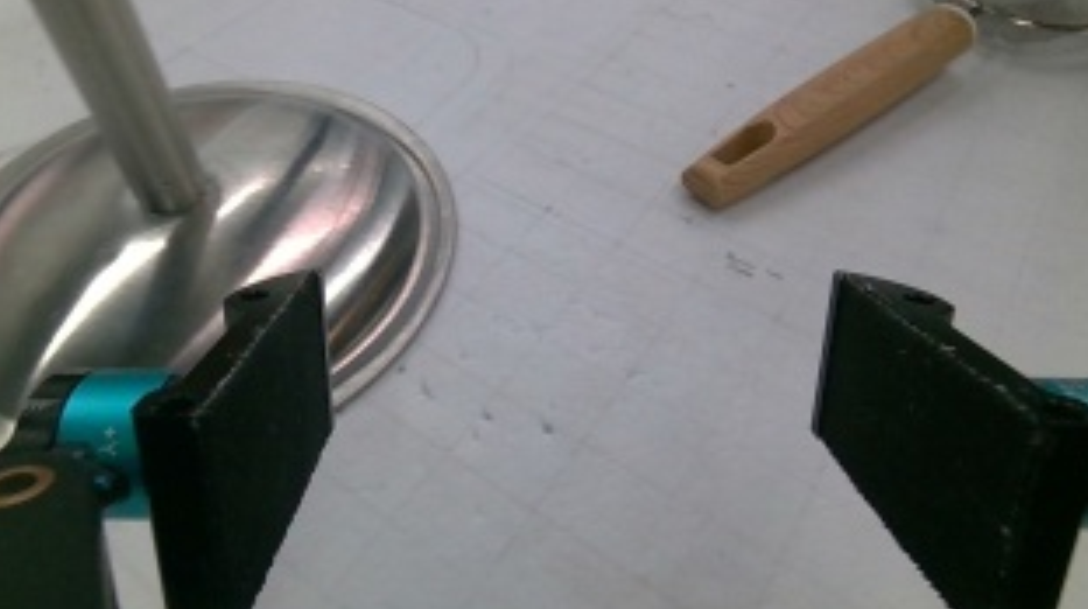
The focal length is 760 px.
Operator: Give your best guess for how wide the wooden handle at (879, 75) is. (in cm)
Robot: Around 1.9 cm, I'd say.
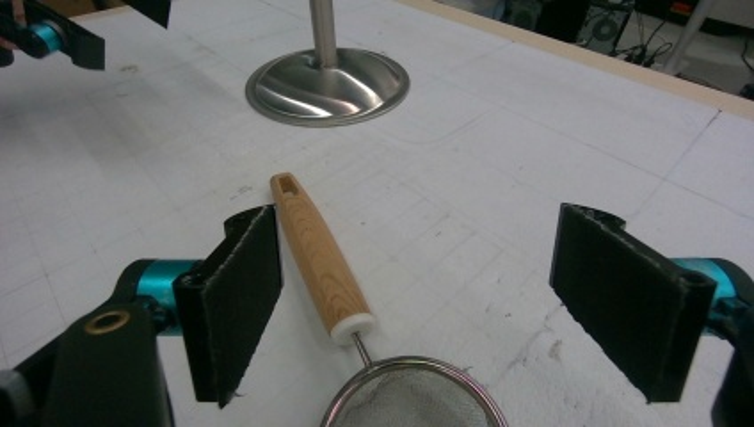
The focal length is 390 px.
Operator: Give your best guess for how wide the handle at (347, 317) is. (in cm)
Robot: Around 2.0 cm, I'd say.
